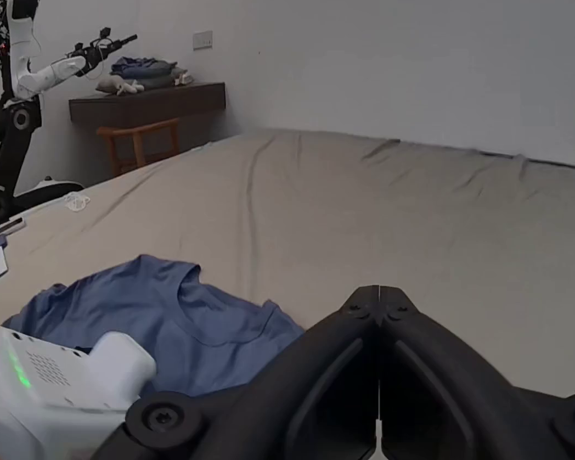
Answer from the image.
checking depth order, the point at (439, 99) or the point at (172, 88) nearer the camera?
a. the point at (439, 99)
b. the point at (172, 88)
a.
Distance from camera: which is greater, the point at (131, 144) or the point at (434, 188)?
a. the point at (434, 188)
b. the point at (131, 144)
b.
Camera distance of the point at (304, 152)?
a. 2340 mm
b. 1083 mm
b.
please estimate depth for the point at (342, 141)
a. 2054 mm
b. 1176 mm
b.
